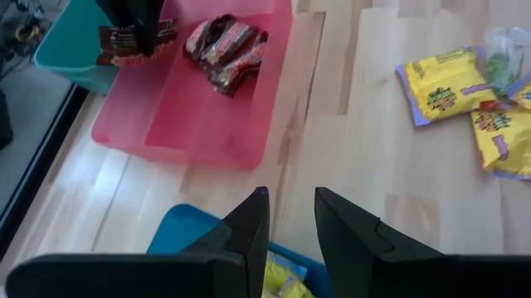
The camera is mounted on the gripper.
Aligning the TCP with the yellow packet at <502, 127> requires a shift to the right.
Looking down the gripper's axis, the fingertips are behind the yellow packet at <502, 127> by 12.2 cm.
